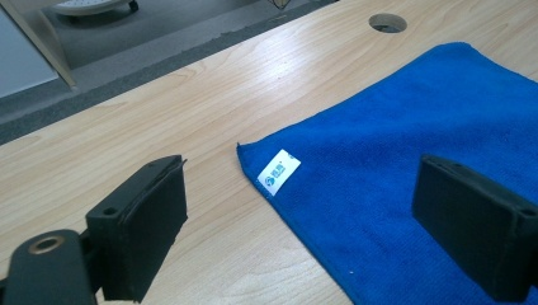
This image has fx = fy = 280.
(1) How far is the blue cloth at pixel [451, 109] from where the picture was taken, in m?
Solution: Approx. 0.267 metres
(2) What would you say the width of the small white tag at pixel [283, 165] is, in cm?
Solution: Approx. 1.9 centimetres
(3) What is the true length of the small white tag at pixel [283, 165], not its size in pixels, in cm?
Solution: Approx. 3.4 centimetres
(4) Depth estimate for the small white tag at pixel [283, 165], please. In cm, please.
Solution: Approx. 22.8 centimetres
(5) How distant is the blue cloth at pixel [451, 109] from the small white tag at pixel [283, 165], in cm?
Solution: Approx. 17.8 centimetres
